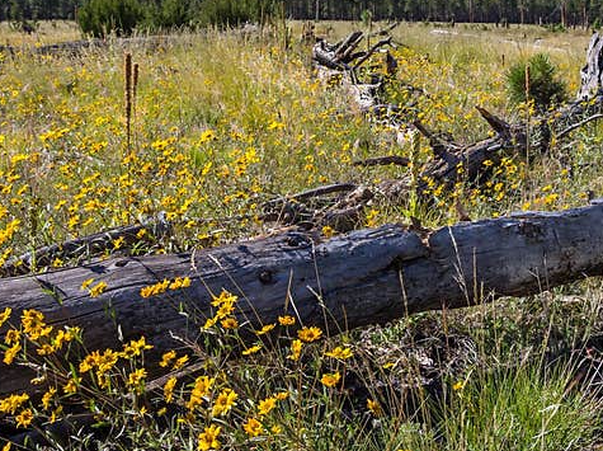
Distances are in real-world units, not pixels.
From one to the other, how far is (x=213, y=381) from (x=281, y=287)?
603 millimetres

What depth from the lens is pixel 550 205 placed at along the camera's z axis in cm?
400

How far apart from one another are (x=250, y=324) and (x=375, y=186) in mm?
1803

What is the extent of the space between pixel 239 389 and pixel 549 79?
7.65 meters

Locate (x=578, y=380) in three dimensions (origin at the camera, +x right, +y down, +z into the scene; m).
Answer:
(1.15, 0.64, 2.59)

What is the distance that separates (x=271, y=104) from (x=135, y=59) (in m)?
4.04

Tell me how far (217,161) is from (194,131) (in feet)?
3.60

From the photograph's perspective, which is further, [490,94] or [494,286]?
[490,94]

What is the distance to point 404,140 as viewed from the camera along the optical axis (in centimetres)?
552

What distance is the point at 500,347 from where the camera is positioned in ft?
9.54

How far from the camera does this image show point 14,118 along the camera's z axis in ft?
21.5

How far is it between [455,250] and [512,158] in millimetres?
2549

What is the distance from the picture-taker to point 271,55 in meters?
8.73

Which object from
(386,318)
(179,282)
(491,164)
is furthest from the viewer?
(491,164)

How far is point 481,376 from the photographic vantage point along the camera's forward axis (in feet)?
8.08

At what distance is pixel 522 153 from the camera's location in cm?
520

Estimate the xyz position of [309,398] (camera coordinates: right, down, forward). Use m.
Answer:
(0.03, 0.64, 2.37)

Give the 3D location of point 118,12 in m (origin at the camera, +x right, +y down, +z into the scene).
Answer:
(-5.73, -6.71, 19.47)

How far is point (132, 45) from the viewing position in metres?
10.8

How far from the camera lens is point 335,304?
2.51m

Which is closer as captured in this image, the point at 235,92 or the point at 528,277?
the point at 528,277

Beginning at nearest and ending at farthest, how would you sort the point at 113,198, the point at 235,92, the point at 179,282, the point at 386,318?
the point at 179,282, the point at 386,318, the point at 113,198, the point at 235,92

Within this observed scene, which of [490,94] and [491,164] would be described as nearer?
[491,164]
